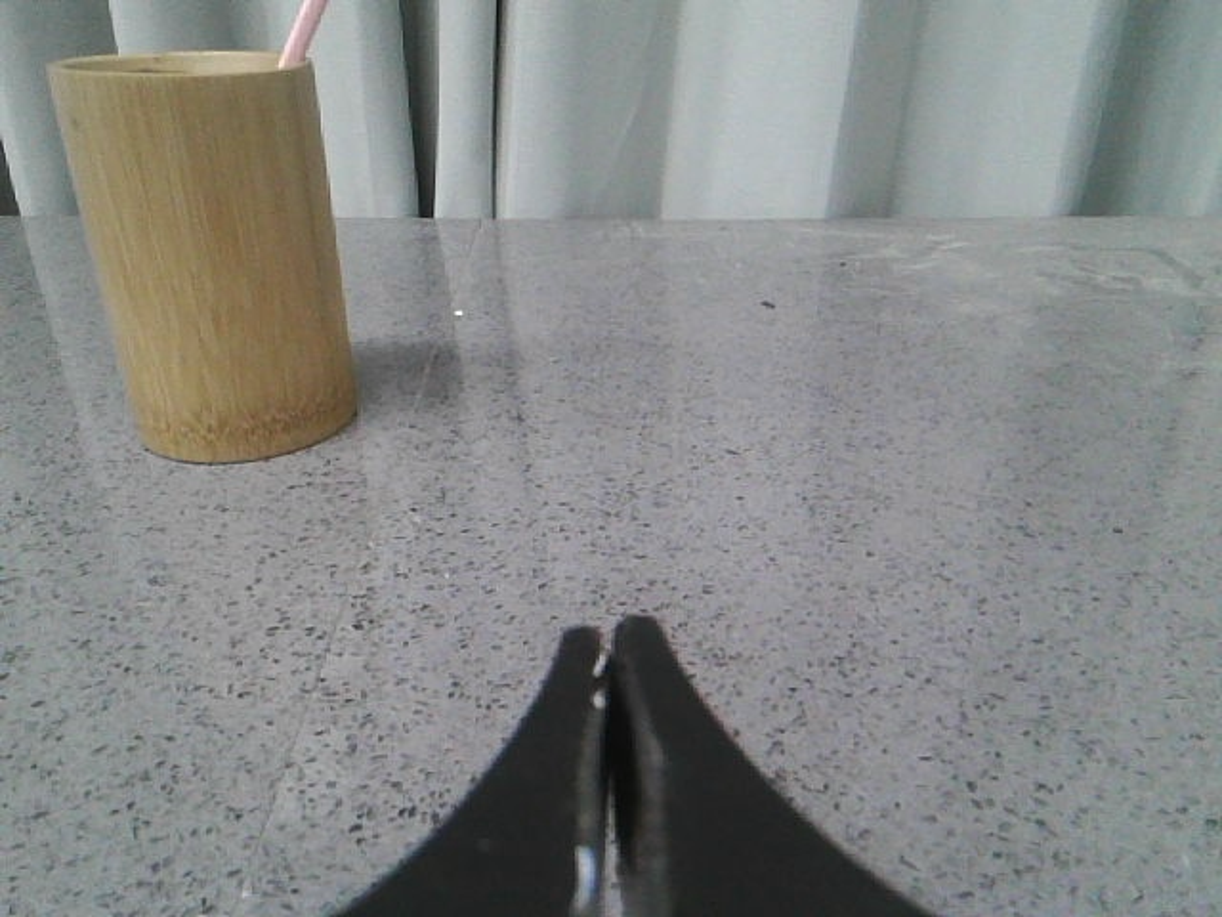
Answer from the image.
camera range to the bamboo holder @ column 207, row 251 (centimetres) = 29.6
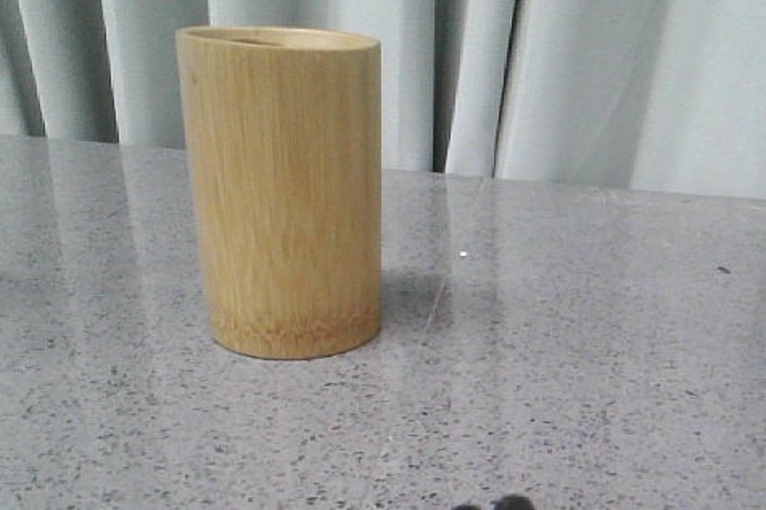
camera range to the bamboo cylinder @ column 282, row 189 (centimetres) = 30.9
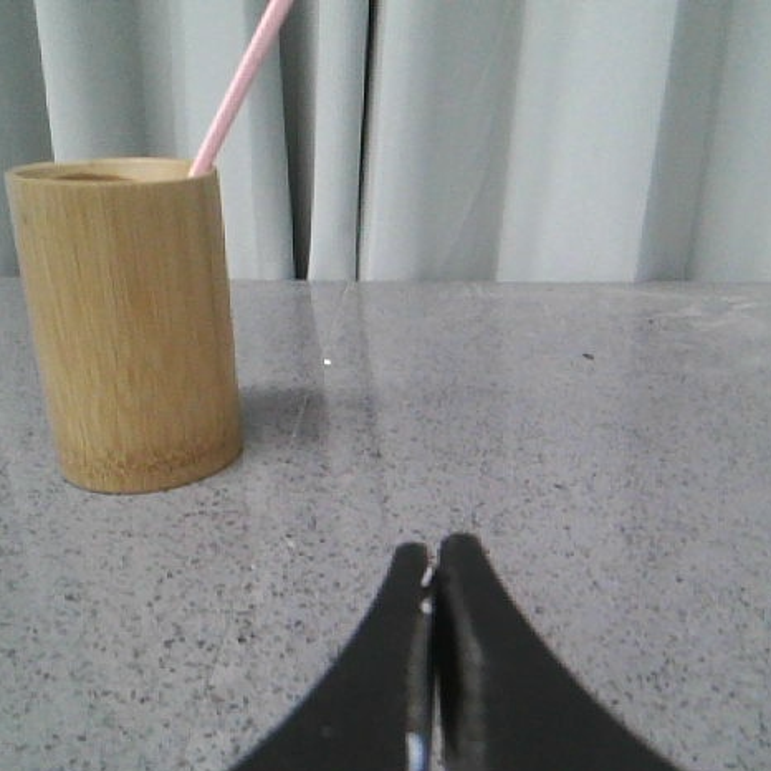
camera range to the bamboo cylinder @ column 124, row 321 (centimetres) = 31.3
